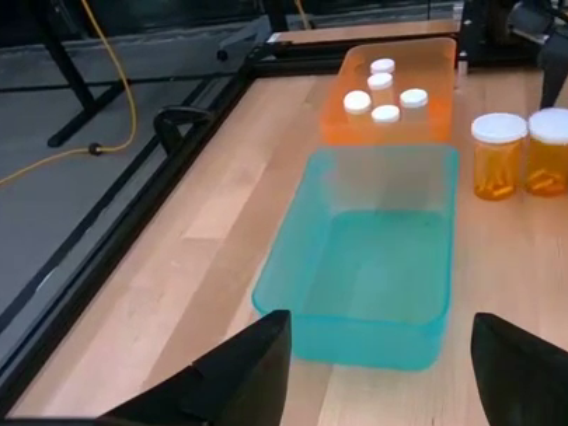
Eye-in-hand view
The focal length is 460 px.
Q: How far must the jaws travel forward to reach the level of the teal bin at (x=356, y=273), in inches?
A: 10.2
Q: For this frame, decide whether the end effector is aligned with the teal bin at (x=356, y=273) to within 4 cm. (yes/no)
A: No.
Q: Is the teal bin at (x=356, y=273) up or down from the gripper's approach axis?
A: down
